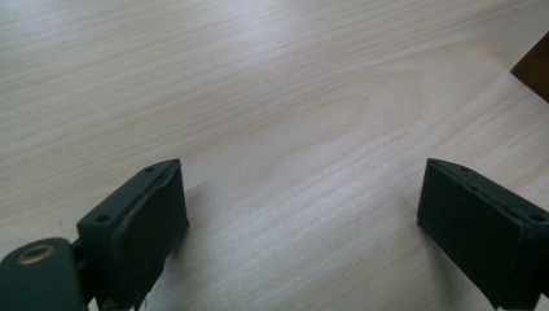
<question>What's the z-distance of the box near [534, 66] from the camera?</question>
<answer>roughly 5.0 inches</answer>
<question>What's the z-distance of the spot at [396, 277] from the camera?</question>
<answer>roughly 3.6 inches</answer>
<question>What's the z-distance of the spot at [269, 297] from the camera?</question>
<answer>roughly 3.5 inches</answer>
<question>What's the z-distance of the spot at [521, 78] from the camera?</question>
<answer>roughly 5.2 inches</answer>
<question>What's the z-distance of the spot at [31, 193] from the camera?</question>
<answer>roughly 4.2 inches</answer>
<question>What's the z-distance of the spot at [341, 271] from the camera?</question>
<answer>roughly 3.6 inches</answer>
